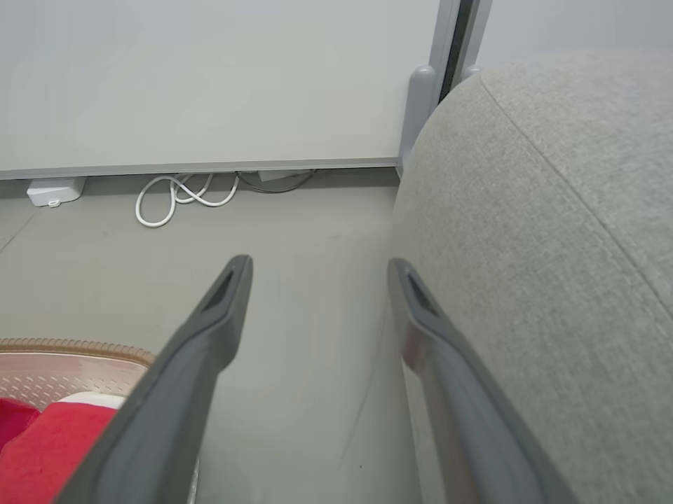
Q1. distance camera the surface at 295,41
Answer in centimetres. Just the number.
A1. 50.3

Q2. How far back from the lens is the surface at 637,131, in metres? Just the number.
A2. 0.162

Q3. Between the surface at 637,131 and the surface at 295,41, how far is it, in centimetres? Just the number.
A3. 47.3

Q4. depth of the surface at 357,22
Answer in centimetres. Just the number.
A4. 49.0

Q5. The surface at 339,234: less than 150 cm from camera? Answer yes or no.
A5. Yes.

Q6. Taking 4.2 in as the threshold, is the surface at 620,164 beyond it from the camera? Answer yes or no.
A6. Yes.

